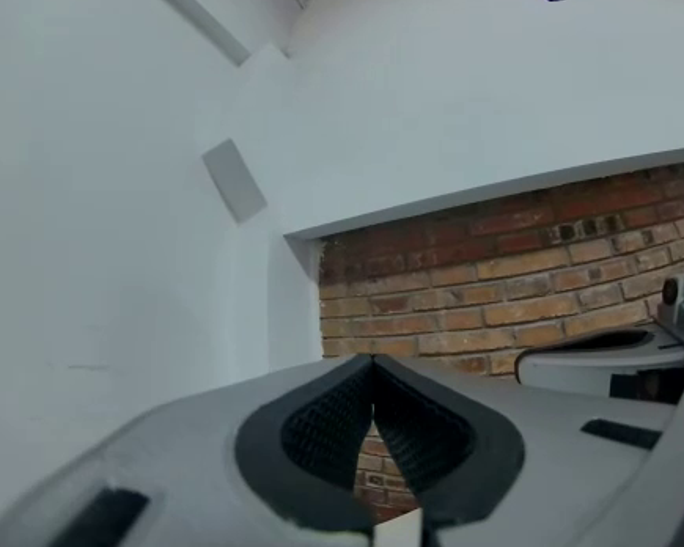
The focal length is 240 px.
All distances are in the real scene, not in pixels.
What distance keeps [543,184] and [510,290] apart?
267mm

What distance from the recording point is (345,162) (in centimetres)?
60.5

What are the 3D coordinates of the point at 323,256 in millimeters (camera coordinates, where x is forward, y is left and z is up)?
(785, 63, 54)

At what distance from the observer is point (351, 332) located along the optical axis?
0.701m

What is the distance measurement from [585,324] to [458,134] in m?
0.559

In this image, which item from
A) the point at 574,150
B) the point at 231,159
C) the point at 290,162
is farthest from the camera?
the point at 290,162

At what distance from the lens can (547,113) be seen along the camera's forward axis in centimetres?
34.5

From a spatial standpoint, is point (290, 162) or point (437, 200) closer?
point (437, 200)

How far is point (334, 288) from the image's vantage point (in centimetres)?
74.9

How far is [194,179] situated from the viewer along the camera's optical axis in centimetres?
58.8

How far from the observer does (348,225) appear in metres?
0.629

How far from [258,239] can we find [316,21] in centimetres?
124.5

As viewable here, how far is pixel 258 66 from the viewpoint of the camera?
63.9 centimetres

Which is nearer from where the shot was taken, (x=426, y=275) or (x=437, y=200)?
(x=437, y=200)

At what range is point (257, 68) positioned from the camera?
638 millimetres

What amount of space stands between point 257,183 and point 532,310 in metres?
0.792

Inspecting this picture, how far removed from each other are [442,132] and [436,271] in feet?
1.173

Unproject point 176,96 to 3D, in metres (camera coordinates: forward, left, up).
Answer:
(0.512, 0.502, 0.489)

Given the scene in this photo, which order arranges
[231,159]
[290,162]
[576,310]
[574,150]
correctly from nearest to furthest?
[574,150], [576,310], [231,159], [290,162]

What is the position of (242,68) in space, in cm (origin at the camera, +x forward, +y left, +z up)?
(68.9, 41.1, 76.9)

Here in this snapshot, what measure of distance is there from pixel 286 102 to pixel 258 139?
266mm

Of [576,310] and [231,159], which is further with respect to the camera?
[231,159]

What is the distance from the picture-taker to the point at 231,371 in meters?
0.629
